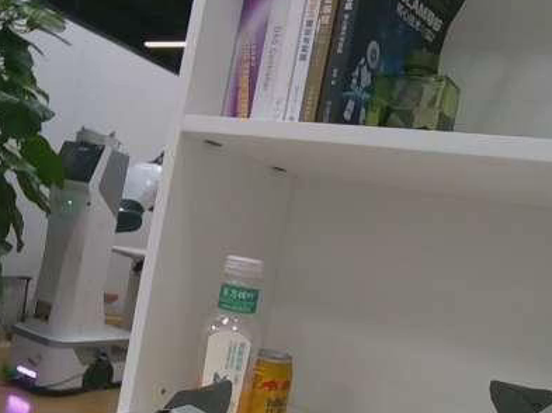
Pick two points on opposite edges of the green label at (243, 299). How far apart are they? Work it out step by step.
Actual size ≈ 4.1 cm
Edge pixels: (219, 296), (258, 302)
Apparent size = √((258 - 219)² + (302 - 296)²) = 39 px
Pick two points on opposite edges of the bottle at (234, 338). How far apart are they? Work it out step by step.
Actual size ≈ 5.6 cm
Edge pixels: (206, 335), (259, 342)
Apparent size = √((259 - 206)² + (342 - 335)²) = 53 px
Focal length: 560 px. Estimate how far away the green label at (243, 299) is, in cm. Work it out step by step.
Depth = focal length · actual size / apparent size = 560 · 4.1 / 39 = 58.9 cm
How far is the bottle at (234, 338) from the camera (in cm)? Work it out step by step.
Depth = focal length · actual size / apparent size = 560 · 5.6 / 53 = 59.2 cm
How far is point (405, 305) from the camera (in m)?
0.72
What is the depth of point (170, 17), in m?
6.48
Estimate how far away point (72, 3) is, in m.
6.37
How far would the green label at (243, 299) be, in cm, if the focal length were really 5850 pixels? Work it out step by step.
Depth = focal length · actual size / apparent size = 5850 · 4.1 / 39 = 615.0 cm
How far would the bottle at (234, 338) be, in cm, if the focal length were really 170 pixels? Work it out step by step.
Depth = focal length · actual size / apparent size = 170 · 5.6 / 53 = 18.0 cm
